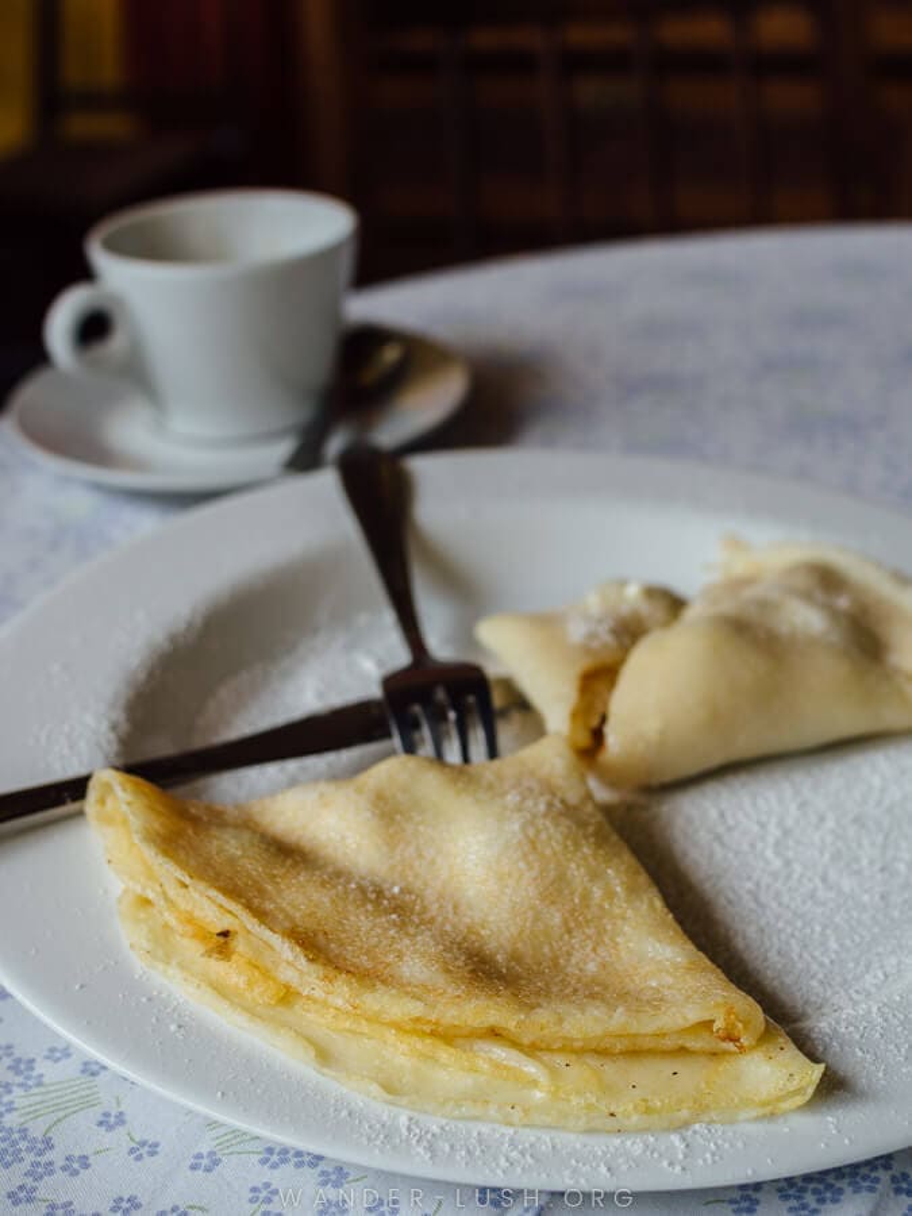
Estimate, in the real 3D scene, the distance from the metal spoon near (x=351, y=387) to the folded crepe near (x=449, y=942). Answer in cm.
29.5
Of the two, the white plate near (x=174, y=464) and the metal fork, which one is farther back?
white plate
the depth at the metal spoon? Answer in cm.
70.1
When you look at this photo, can you tell me which of the two, the white espresso cup or the folded crepe near (x=449, y=942), is positioned farther away from the camera that took it?
white espresso cup
Would the spot at (x=889, y=792) be farther from the viewpoint than the spot at (x=397, y=364)? True or false?
False.
How far does the spot at (x=397, y=364) sit from the white plate near (x=174, y=464)? Answer in cm.
8.6
